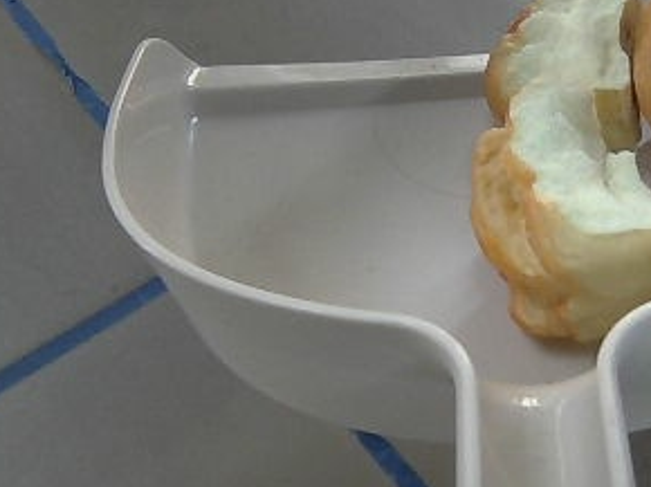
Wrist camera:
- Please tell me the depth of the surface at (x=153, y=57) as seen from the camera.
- 28.9 centimeters.
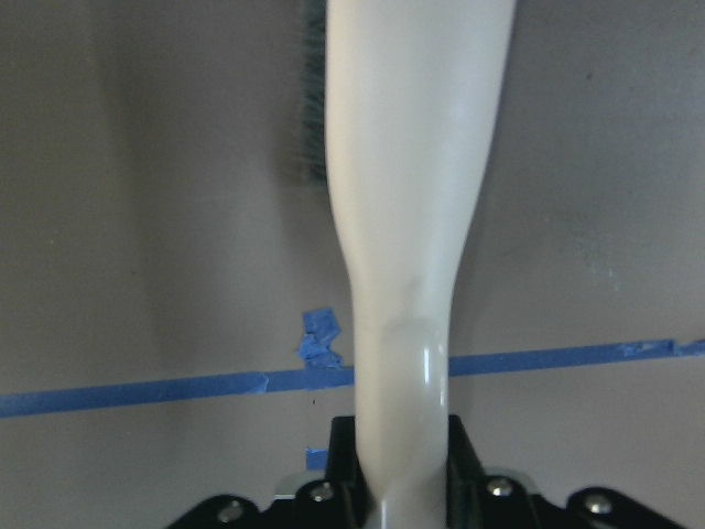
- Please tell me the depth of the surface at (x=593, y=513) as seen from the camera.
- 10.2 centimeters.
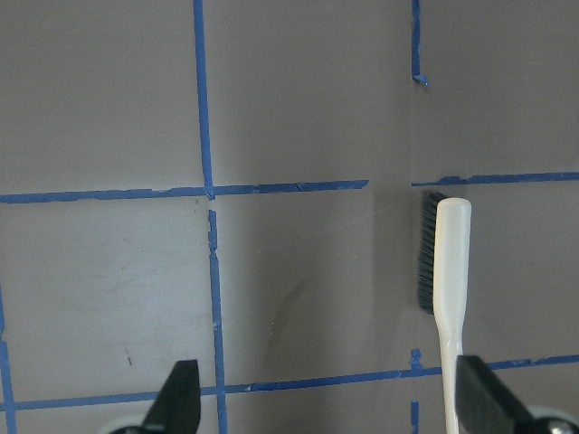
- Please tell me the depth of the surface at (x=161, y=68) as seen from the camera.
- 45.7 centimeters.
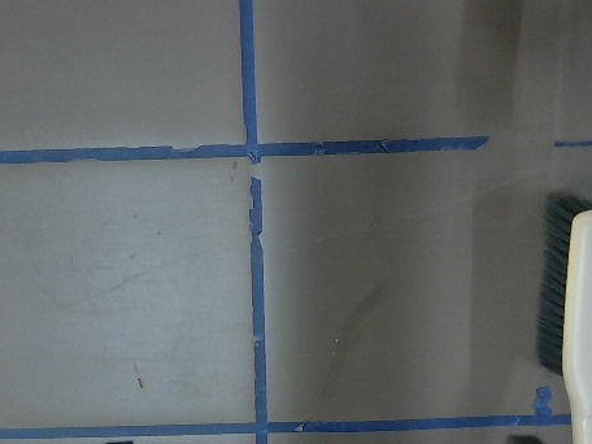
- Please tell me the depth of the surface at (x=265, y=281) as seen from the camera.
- 49.5 centimeters.
